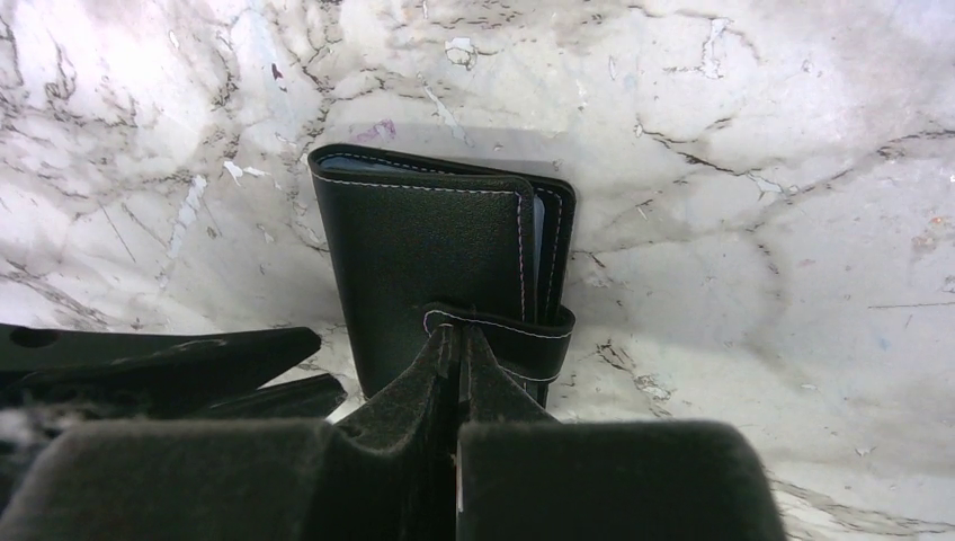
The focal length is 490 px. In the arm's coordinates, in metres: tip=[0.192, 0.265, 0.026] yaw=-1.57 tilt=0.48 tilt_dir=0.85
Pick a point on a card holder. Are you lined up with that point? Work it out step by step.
Card holder: at (448, 231)
Going straight down, the gripper lands at: (486, 300)
Error right in the picture ~ -0.005 m
Error up in the picture ~ 0.032 m
Picture right, in the arm's axes = (cos(yaw), sin(yaw)) = (cos(-1.57), sin(-1.57)) = (0.001, -1.000)
Picture up, in the arm's axes = (-sin(yaw), cos(yaw)) = (1.000, 0.001)
Move = error right * picture right + error up * picture up = -0.005 * (0.001, -1.000) + 0.032 * (1.000, 0.001) = (0.032, 0.005) m
New position = tip + move = (0.192, 0.265) + (0.032, 0.005) = (0.224, 0.270) m
Length of the move = sqrt(0.032**2 + 0.005**2) = 0.032 m
Lined up (within 0.02 m)? 0.032 >= 0.02, so no
